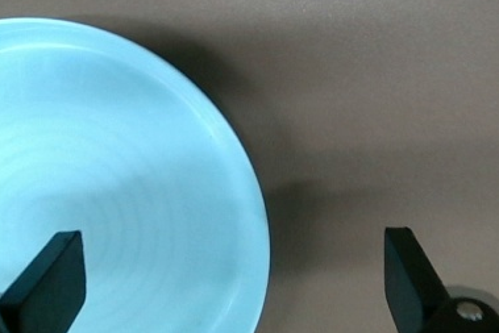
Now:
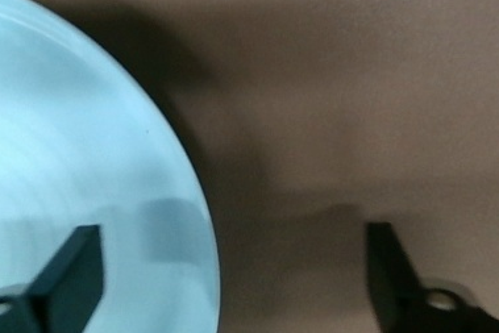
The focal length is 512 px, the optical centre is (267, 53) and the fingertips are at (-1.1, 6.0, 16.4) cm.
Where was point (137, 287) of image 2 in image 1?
[202, 252]
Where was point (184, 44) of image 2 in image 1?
[236, 67]
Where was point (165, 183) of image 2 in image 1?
[226, 172]
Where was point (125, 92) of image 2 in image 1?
[196, 105]
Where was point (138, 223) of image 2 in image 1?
[204, 201]
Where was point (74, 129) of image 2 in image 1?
[154, 132]
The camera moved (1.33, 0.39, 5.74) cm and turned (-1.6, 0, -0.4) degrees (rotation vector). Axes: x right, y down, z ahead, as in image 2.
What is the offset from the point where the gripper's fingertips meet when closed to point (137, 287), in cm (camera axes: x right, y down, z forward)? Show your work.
In image 1: (202, 252)
Lens distortion: small
With the camera's turn undone = (202, 252) rotated by (1.6, 0, 0.4) degrees = (201, 235)
Disparity in x = 201 − 137 = 64 px
Pixels from centre = 201 − 267 = -66 px
Depth = (focal length × move right − pixels from centre × move ahead) / disparity = (512 × 1.33 − (-66) × 5.74) / 64 = (680.96 − (-378.84)) / 64 = 1059.8 / 64 = 16.6 cm
Right of the camera = (x − centre x) × depth / focal length = (137 − 267) × 16.6 / 512 = -4.2 cm
Down from the camera = (y − centre y) × depth / focal length = (287 − 53) × 16.6 / 512 = 7.6 cm
Offset = (right, down, depth) − fingertips = (-4.2, 7.6, 16.6) − (-1.1, 6.0, 16.4) = (-3.1, 1.6, 0.2) cm
Between the fingers? maybe
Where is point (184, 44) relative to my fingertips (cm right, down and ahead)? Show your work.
In image 1: (236, 67)
Lens distortion: small
With the camera's turn undone = (236, 67) rotated by (1.6, 0, 0.4) degrees = (236, 52)
Disparity in x = 236 − 184 = 52 px
Pixels from centre = 236 − 267 = -31 px
Depth = (focal length × move right − pixels from centre × move ahead) / disparity = (512 × 1.33 − (-31) × 5.74) / 52 = (680.96 − (-177.94)) / 52 = 858.9 / 52 = 16.5 cm
Right of the camera = (x − centre x) × depth / focal length = (184 − 267) × 16.5 / 512 = -2.7 cm
Down from the camera = (y − centre y) × depth / focal length = (44 − 53) × 16.5 / 512 = -0.3 cm
Offset = (right, down, depth) − fingertips = (-2.7, -0.3, 16.5) − (-1.1, 6.0, 16.4) = (-1.6, -6.3, 0.1) cm
Between the fingers? no
